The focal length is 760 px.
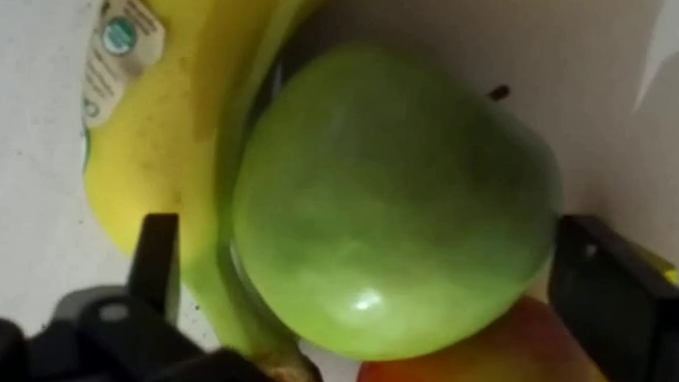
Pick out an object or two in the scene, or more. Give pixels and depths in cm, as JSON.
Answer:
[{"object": "banana", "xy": [210, 46], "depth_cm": 16.1}, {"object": "red fruit", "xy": [474, 378], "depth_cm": 17.9}, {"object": "green fruit", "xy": [397, 191], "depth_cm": 15.4}]

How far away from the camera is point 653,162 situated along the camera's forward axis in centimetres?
24.2

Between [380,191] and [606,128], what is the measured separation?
0.348 ft

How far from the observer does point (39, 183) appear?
0.624ft

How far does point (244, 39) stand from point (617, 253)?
0.279 ft

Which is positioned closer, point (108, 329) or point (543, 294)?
point (108, 329)

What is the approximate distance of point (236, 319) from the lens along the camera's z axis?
191mm

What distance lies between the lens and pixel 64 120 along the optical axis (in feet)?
0.614

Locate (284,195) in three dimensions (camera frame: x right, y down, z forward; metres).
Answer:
(-0.012, 0.001, 0.159)

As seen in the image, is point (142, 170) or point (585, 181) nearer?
point (142, 170)

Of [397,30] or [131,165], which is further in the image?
[397,30]

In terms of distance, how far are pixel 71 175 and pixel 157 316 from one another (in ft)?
0.294

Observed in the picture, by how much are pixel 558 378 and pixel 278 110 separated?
89mm

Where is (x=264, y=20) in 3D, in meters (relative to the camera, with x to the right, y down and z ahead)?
(-0.017, -0.037, 0.165)

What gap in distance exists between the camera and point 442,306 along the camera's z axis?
0.159 m

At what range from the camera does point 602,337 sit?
15.0cm

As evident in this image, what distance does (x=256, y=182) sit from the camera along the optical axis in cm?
16.6

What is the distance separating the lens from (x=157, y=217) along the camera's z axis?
0.152 meters
